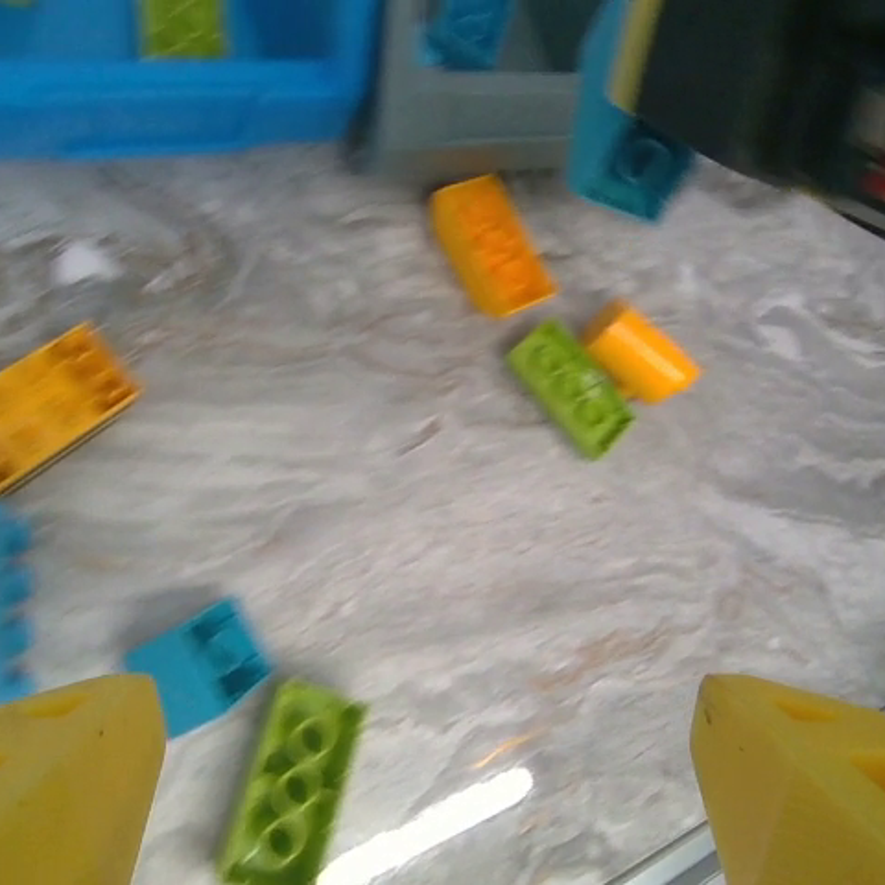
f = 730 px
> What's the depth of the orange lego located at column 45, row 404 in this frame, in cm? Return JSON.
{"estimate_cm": 23.7}
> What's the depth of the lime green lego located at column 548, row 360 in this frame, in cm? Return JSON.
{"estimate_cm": 33.6}
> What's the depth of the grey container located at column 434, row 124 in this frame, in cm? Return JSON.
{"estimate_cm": 28.8}
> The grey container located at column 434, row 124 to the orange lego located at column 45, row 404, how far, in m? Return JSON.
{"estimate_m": 0.180}
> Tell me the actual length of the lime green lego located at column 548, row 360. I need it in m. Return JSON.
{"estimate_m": 0.063}
